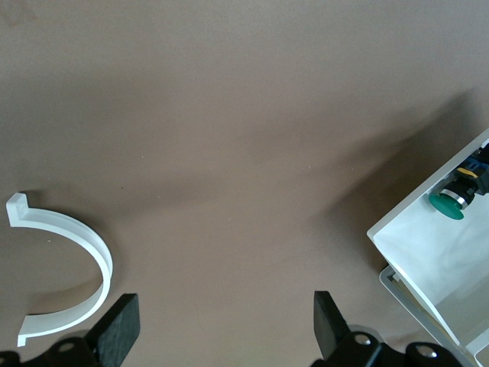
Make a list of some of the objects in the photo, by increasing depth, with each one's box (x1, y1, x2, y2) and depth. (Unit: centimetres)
- white curved plastic part: [6, 193, 112, 346]; 28.0 cm
- green push button switch: [429, 194, 464, 220]; 35.8 cm
- white box: [368, 129, 489, 361]; 42.4 cm

